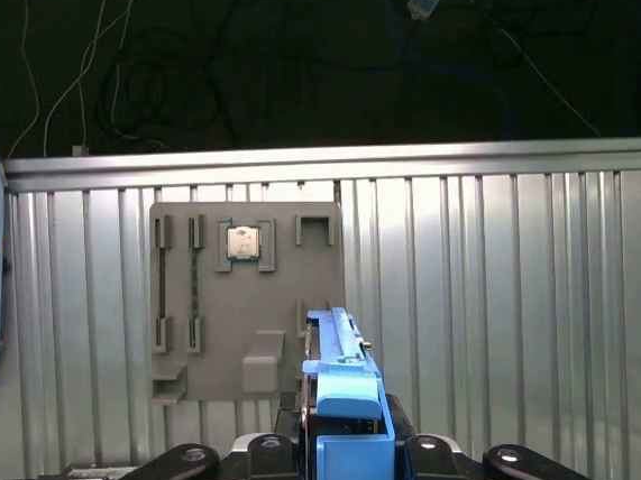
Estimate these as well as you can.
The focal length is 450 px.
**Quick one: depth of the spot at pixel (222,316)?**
0.48 m

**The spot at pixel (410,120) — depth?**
1.33 m

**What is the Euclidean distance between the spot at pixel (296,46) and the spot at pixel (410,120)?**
0.40 m

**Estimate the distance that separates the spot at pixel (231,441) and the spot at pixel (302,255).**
0.22 m

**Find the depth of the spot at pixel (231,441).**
0.49 m

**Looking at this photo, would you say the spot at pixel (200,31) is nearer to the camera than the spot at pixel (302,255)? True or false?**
false

